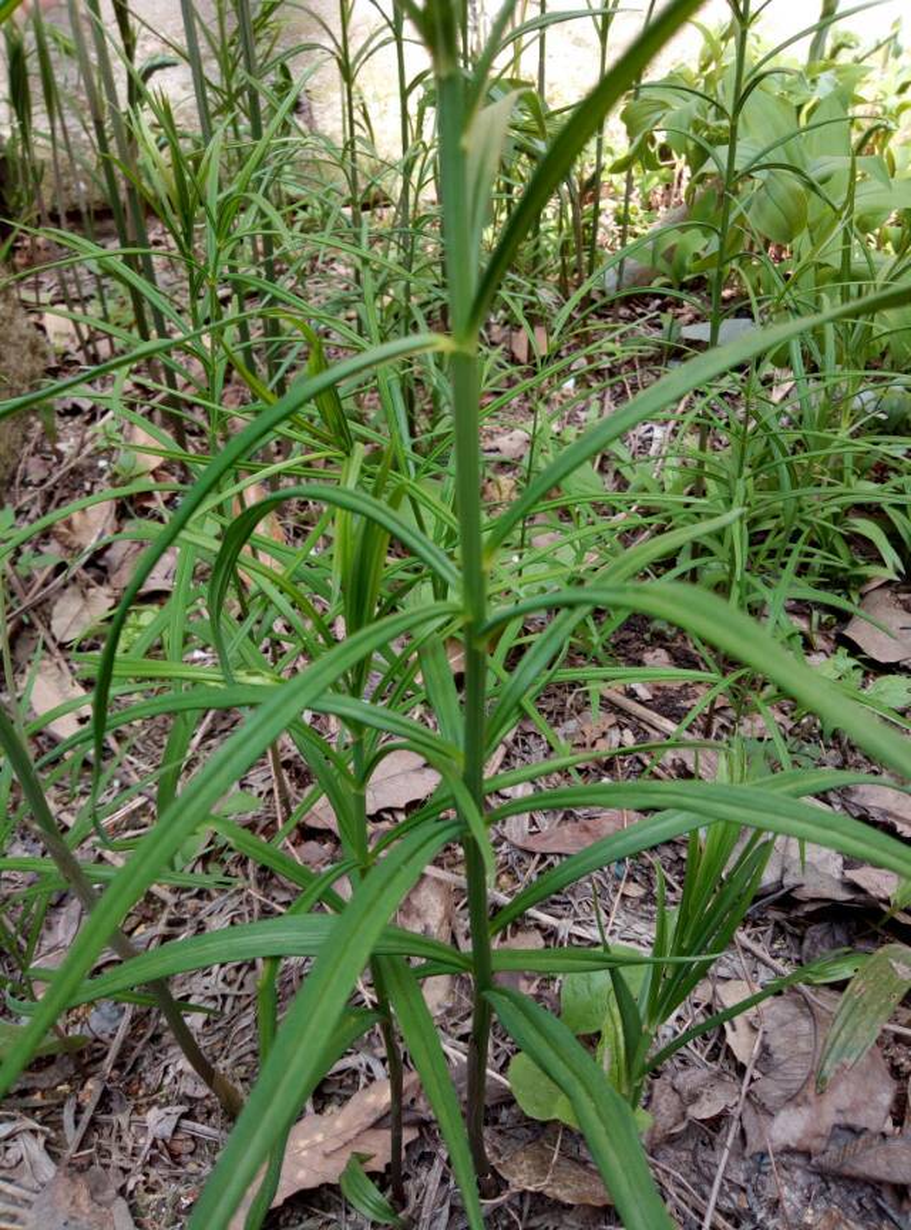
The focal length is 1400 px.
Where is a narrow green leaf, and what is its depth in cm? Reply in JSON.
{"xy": [313, 1022], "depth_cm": 36.3}
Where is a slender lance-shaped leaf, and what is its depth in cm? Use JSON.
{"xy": [217, 474], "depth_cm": 37.7}
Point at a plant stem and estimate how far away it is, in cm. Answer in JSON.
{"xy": [470, 544], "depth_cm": 38.6}
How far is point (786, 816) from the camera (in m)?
0.393
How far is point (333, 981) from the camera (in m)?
0.367
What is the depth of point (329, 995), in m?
0.365
